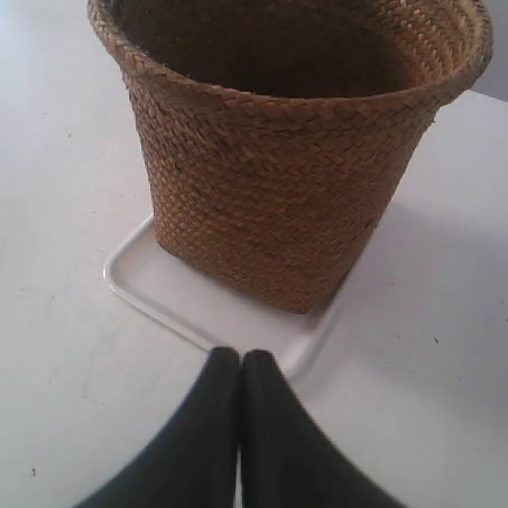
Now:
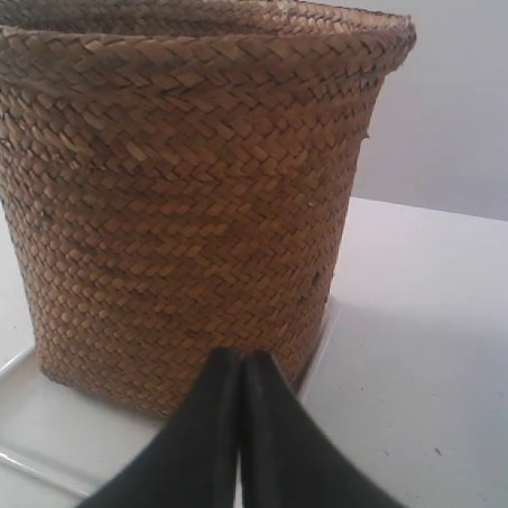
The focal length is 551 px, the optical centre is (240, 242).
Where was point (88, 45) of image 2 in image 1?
[226, 101]
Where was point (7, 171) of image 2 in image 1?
[150, 130]
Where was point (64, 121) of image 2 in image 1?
[200, 126]
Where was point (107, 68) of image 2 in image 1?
[237, 116]
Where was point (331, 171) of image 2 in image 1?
[393, 161]
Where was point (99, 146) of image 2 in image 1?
[222, 145]
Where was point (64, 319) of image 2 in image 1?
[181, 226]
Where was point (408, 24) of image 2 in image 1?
[485, 53]
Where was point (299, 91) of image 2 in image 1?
[376, 128]
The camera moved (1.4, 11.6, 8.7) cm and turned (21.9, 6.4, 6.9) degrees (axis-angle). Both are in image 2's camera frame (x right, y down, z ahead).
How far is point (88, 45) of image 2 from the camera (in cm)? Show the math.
In image 1: (226, 101)
Lens distortion: small
Corrected for the turn = (226, 101) rotated by (-21.9, -6.4, -6.9) degrees = (160, 321)
Disparity in y = 321 - 45 = 276 px
Pixels from centre = 321 - 242 = 79 px
Depth = (focal length × move down - pixels from centre × move ahead) / disparity = (551 × 11.6 - 79 × 8.7) / 276 = (6391.6 - 687.3) / 276 = 5704.3 / 276 = 20.7 cm
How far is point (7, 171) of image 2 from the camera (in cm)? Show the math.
In image 1: (150, 130)
Lens distortion: small
Corrected for the turn = (150, 130) rotated by (-21.9, -6.4, -6.9) degrees = (84, 359)
Disparity in y = 359 - 171 = 188 px
Pixels from centre = 359 - 242 = 117 px
Depth = (focal length × move down - pixels from centre × move ahead) / disparity = (551 × 11.6 - 117 × 8.7) / 188 = (6391.6 - 1017.9) / 188 = 5373.7 / 188 = 28.6 cm
